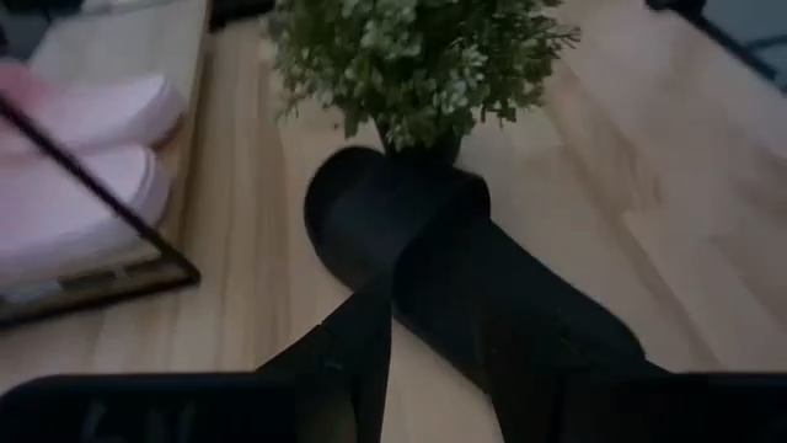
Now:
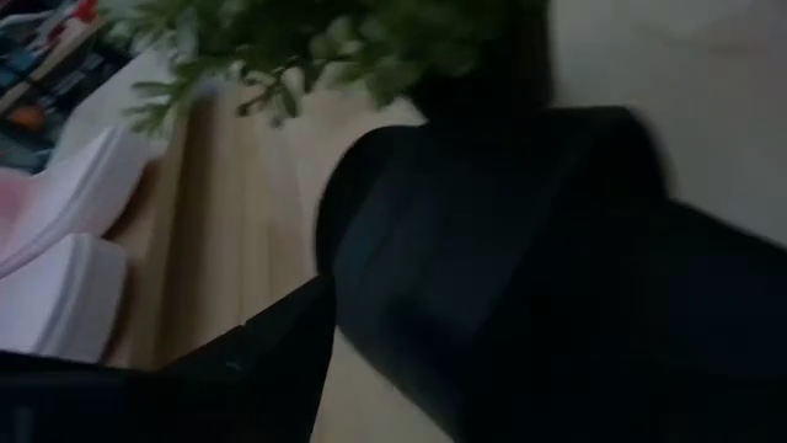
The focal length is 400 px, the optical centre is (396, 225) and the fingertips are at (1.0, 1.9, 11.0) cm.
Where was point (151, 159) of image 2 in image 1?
[183, 112]
